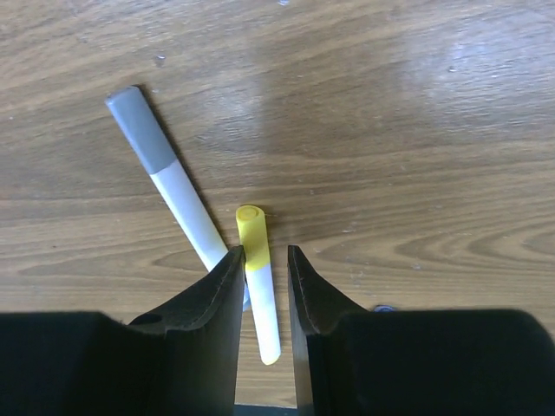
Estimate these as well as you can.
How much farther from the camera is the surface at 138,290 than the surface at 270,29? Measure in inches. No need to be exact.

4 in.

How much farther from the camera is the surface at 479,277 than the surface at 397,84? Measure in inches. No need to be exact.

2 in.

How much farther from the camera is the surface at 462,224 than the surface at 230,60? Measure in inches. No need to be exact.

1 in.

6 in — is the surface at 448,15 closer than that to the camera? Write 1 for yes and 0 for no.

1

